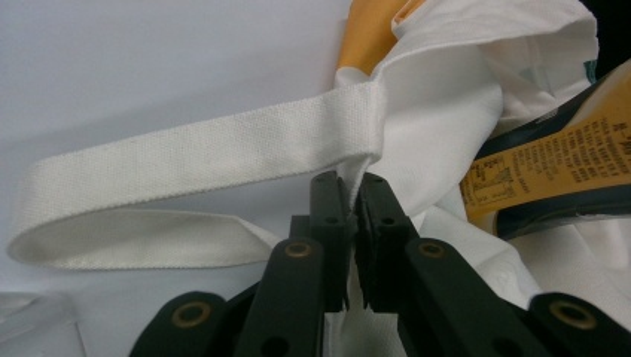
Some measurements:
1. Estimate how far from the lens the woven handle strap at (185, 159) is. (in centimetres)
7.9
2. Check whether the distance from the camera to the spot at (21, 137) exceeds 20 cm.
no
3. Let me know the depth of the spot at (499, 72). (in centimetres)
15.6
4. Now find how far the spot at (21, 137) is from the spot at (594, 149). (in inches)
8.5
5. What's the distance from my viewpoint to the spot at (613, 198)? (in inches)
4.5
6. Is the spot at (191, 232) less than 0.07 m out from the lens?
no
